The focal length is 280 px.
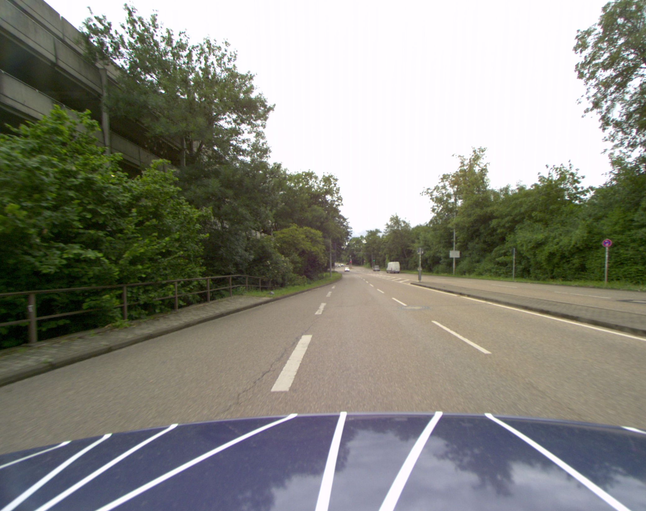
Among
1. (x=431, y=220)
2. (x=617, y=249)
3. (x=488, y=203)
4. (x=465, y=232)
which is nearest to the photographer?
(x=617, y=249)

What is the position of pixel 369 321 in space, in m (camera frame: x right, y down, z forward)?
(1.47, 2.00, 8.38)

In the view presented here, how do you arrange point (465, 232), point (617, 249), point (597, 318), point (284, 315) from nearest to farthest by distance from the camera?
1. point (597, 318)
2. point (284, 315)
3. point (617, 249)
4. point (465, 232)

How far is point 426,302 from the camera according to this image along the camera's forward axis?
38.9 feet

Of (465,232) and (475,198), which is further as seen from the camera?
(465,232)

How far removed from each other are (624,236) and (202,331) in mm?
21386

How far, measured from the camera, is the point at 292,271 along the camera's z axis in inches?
845

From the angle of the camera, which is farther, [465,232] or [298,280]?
[465,232]

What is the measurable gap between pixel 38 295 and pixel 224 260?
31.7 feet

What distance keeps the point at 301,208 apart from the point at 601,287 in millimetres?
26436

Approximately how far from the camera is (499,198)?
31.4 metres

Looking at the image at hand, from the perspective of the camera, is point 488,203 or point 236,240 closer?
point 236,240

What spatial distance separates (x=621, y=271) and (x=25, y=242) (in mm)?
23703

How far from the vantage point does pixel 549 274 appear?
2041 cm

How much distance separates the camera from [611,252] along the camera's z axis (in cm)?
1488

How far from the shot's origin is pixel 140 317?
8.13 metres

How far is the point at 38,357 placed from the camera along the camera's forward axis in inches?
212

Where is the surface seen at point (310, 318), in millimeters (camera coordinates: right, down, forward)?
(-357, 2116, 9332)

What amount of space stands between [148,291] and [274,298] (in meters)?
6.48

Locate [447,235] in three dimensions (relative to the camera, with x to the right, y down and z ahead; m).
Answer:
(18.65, -2.84, 40.85)

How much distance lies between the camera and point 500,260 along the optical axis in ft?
83.3

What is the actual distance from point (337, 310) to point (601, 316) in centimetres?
795

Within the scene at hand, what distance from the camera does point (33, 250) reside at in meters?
5.99
